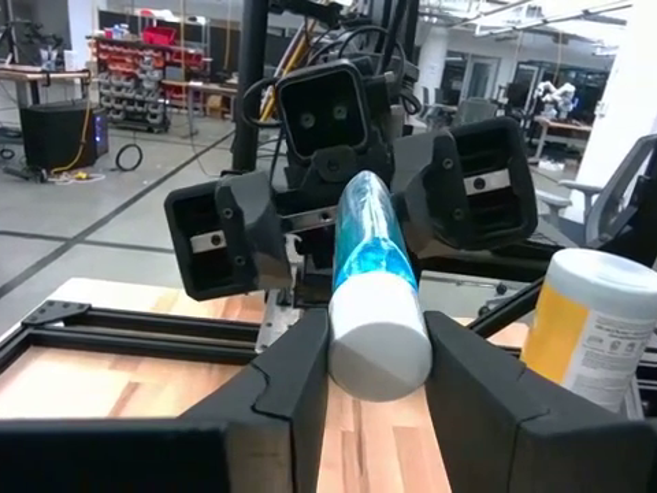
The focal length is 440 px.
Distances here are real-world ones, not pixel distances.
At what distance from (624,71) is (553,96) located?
1.277 m

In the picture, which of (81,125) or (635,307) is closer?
(635,307)

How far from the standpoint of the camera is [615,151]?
3.503 meters

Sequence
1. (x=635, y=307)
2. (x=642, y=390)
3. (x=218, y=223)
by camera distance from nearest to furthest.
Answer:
(x=218, y=223) < (x=635, y=307) < (x=642, y=390)

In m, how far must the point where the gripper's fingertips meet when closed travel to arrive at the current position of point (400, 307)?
0.018

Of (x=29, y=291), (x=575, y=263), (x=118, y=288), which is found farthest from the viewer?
(x=29, y=291)

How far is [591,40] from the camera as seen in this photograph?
4567 millimetres

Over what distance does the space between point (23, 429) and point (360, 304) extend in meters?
0.067

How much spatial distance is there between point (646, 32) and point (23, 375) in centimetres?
429.7

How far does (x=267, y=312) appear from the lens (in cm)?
64.2

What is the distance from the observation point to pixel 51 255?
255.2cm

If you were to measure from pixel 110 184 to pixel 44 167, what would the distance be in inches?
19.56

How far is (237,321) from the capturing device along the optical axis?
2.053ft

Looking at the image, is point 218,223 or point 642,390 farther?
point 642,390

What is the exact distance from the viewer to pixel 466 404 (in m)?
0.076

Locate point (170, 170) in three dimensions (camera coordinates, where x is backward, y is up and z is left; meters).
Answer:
(-4.333, 0.739, 1.538)

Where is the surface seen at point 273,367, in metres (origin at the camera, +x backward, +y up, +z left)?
(-0.075, -0.020, 0.009)

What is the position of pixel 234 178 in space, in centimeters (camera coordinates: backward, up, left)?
(-22.7, 3.4, 4.8)

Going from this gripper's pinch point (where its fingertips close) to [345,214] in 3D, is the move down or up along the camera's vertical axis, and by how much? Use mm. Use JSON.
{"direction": "up", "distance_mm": 31}

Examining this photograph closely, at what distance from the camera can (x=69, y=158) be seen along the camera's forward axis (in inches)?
149.24

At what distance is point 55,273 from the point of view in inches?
93.67

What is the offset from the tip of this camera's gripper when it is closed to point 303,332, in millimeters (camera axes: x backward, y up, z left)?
(18, 2, 17)

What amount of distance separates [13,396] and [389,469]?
1.322 ft

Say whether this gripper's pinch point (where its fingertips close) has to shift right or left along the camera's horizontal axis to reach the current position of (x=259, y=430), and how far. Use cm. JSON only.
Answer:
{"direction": "left", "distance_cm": 1.9}

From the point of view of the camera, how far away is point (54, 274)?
2.362 m

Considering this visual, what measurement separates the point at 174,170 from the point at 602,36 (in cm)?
459.0
